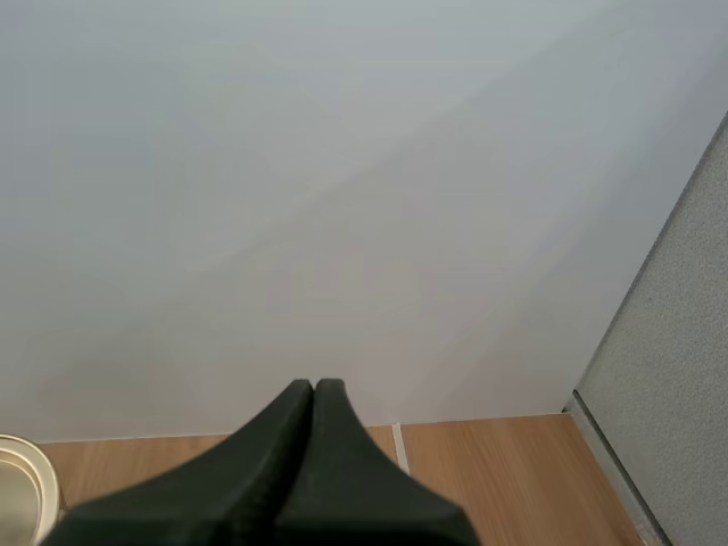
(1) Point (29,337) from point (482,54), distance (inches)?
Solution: About 20.1 in
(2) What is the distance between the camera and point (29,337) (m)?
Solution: About 0.451 m
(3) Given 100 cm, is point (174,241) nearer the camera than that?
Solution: Yep
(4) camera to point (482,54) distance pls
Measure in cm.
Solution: About 33.4 cm
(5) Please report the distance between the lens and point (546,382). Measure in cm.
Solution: About 61.0 cm
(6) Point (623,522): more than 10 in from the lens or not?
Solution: Yep
